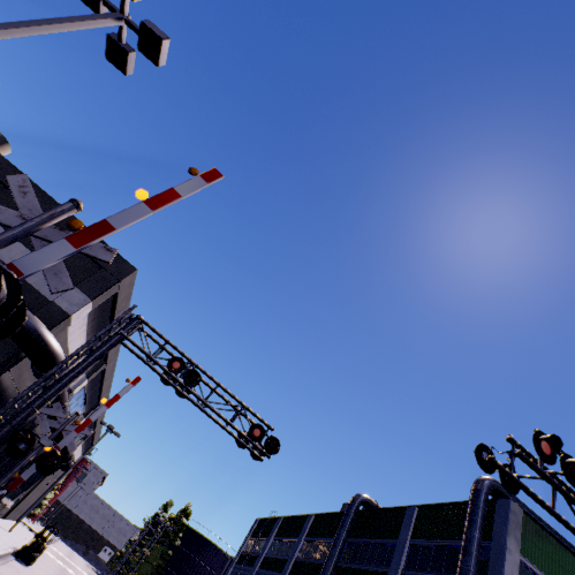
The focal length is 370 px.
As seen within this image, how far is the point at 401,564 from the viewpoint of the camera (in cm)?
2410

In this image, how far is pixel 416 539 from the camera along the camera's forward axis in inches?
967

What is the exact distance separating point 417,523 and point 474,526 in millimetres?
6786

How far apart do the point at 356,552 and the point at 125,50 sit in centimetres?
3463

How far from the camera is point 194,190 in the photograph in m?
6.47

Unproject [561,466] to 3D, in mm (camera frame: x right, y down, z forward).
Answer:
(5969, 3868, 7705)

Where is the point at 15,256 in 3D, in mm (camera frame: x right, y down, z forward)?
(-11388, -1340, 16347)

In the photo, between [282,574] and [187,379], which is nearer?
[187,379]

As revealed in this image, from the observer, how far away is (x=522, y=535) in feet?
64.6

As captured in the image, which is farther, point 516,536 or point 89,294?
point 516,536

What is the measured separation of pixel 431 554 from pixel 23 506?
42288 mm

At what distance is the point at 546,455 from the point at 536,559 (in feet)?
58.5

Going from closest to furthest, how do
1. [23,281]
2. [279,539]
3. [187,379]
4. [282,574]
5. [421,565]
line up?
1. [187,379]
2. [23,281]
3. [421,565]
4. [282,574]
5. [279,539]

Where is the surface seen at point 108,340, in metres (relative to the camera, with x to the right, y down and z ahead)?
(-6.87, 2.04, 14.89)

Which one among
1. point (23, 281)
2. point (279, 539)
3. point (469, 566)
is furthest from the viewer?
point (279, 539)

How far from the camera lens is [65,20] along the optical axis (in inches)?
301

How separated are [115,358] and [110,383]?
5.58 metres

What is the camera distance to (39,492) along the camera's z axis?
44.3 m

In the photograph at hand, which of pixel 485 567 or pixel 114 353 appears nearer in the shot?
pixel 485 567

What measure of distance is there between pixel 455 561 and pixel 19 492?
36.6 m

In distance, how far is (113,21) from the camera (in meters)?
8.40

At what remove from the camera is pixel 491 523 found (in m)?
20.5

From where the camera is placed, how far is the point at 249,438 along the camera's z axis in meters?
14.9
